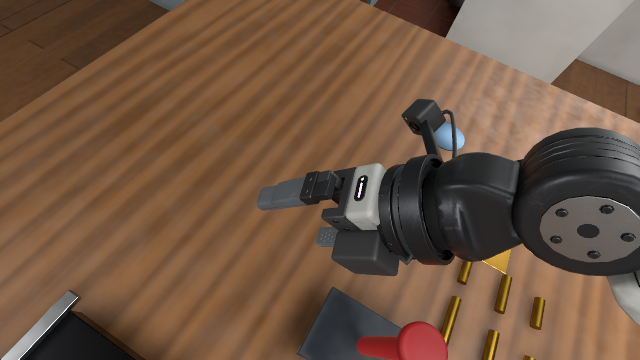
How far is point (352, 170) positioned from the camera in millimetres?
213

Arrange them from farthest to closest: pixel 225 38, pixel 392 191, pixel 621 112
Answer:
pixel 621 112, pixel 225 38, pixel 392 191

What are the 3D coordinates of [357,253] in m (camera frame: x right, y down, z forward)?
(0.024, 0.047, 0.197)

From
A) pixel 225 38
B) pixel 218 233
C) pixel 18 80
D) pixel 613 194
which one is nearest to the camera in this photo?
pixel 613 194

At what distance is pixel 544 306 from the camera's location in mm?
518

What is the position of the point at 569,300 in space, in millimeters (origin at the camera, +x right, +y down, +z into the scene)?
(437, 211, 542)

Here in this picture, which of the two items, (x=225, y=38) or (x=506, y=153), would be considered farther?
(x=225, y=38)

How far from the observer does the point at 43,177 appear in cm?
54.5

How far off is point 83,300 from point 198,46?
22.86 inches

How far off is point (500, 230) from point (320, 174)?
11.1cm

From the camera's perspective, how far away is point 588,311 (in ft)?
1.760

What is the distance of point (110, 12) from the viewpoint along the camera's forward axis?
2152 millimetres

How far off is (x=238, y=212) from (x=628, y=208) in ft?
1.675

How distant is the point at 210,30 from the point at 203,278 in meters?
0.612

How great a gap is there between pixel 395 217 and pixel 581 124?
0.851 metres

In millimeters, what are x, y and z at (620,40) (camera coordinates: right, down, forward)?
(2209, -1026, 2275)

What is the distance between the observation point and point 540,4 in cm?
176.2

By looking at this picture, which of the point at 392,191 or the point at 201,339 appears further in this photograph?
the point at 201,339

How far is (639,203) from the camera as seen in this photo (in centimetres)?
11.8

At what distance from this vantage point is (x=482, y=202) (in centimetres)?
15.6

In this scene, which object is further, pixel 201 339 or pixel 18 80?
pixel 18 80

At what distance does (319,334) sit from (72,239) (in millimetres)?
422

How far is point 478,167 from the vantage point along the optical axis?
16.9 centimetres
